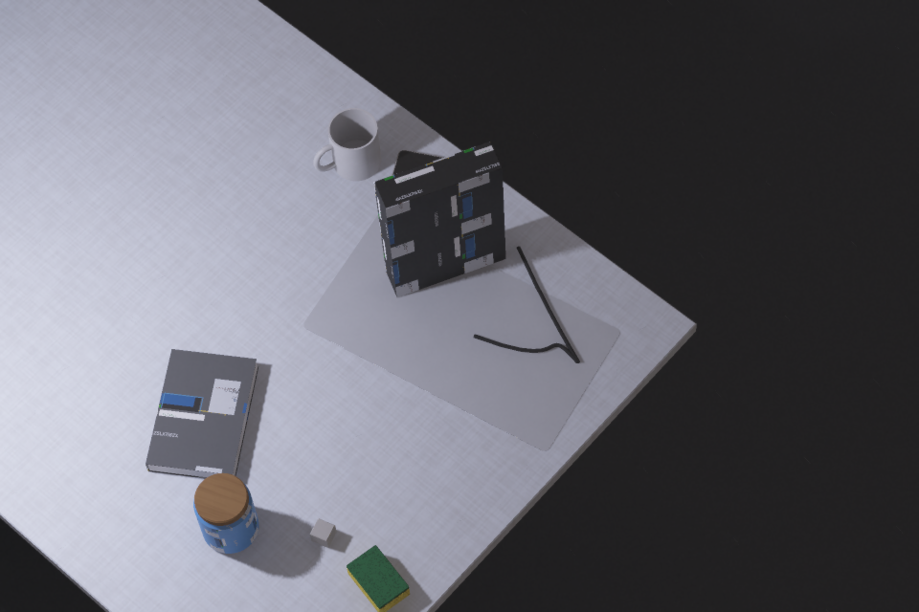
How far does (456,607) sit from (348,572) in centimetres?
90.1

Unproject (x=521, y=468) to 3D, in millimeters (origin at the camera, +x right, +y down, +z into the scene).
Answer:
(96, 251, 3597)

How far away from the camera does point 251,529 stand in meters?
3.512

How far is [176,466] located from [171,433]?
0.056 meters

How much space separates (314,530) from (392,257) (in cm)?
44.2

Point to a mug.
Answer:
(352, 145)

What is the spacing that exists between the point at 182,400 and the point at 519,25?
1.641m

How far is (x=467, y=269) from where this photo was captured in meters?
3.748

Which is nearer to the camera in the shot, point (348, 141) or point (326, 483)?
point (326, 483)

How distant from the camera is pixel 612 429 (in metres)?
4.537

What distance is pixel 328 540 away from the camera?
3531 millimetres

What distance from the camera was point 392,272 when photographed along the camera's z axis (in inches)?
145.10

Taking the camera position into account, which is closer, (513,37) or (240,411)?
(240,411)

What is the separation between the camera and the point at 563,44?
16.270 ft

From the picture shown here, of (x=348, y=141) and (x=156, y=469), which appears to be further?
(x=348, y=141)

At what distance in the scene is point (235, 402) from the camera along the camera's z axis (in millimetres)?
3635

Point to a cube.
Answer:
(323, 533)

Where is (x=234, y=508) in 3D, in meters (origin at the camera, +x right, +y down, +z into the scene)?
(-0.335, 0.301, 3.450)

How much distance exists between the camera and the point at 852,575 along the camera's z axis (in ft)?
14.369
